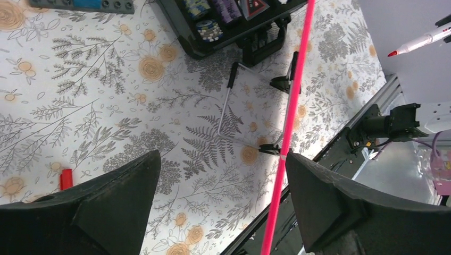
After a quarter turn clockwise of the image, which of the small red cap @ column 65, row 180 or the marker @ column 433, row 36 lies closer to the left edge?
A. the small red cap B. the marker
A

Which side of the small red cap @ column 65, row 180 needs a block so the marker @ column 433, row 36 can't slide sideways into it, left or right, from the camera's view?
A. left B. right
B

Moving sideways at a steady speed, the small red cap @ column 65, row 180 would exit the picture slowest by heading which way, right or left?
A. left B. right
B

